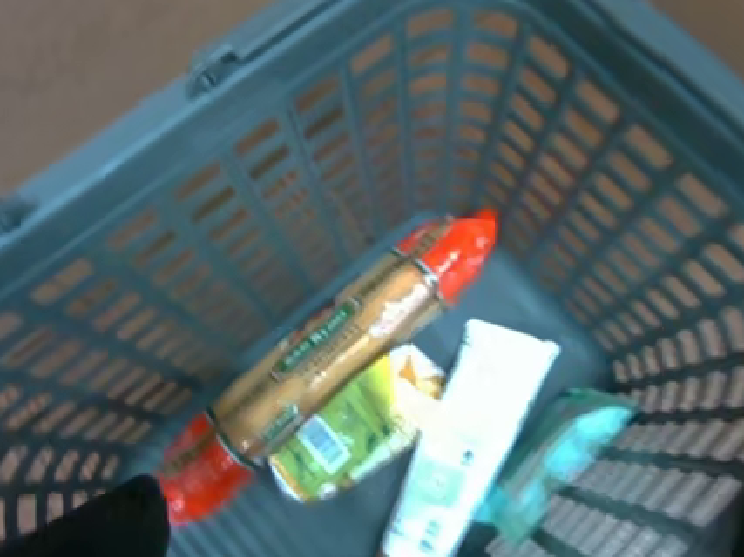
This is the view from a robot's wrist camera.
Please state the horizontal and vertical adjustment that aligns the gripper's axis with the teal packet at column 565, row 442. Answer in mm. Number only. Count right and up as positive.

+84, -179

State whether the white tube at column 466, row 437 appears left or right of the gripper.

right

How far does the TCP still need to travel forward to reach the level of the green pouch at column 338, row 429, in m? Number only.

0.244

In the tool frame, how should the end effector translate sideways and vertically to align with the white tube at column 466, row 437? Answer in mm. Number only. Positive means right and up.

+18, -192

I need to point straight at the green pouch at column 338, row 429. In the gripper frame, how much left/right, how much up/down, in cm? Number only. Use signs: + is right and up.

-7.1, -17.5

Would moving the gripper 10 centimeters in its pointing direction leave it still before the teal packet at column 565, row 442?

Yes

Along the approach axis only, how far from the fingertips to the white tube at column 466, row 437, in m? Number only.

0.255

